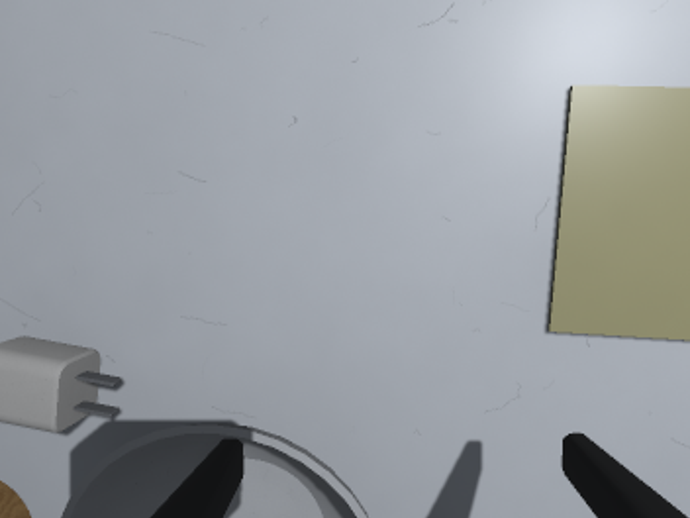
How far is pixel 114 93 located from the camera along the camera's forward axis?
0.674 feet

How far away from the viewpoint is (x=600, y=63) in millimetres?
179

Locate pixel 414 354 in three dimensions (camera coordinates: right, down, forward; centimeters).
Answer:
(2.8, 3.8, 19.8)

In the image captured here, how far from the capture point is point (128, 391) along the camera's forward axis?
0.217 m

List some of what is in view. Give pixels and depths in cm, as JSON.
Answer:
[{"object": "plug", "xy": [40, 383], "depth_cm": 19.1}]

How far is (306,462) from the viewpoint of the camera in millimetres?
168

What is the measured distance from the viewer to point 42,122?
211mm

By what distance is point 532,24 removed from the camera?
7.14 inches

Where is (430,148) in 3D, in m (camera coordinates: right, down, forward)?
(0.032, -0.041, 0.190)

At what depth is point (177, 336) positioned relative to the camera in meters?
0.211

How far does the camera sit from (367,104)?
0.630ft
